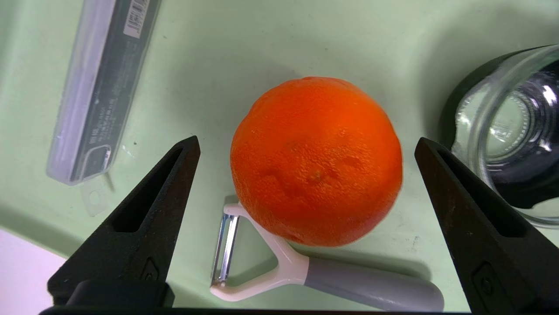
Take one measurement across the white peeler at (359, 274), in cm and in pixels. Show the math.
Real size ≈ 13.8 cm
Edges: (217, 249), (438, 288)
Size in pixels = √((438 - 217)² + (288 - 249)²) = 224 px
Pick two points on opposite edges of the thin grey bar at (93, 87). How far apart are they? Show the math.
Real size ≈ 3.4 cm
Edges: (65, 81), (133, 97)
Size in pixels = √((133 - 65)² + (97 - 81)²) = 70 px
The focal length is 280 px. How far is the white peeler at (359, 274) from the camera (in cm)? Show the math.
Distance from the camera = focal length · real size / size in pixels = 280 · 13.8 / 224 = 17.2 cm
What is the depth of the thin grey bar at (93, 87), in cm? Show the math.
Distance from the camera = focal length · real size / size in pixels = 280 · 3.4 / 70 = 13.6 cm
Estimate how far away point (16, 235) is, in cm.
18.6
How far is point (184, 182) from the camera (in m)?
0.104
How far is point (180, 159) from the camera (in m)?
0.100
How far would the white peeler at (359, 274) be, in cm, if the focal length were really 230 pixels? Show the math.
Distance from the camera = focal length · real size / size in pixels = 230 · 13.8 / 224 = 14.2 cm
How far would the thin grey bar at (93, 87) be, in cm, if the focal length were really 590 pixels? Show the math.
Distance from the camera = focal length · real size / size in pixels = 590 · 3.4 / 70 = 28.7 cm
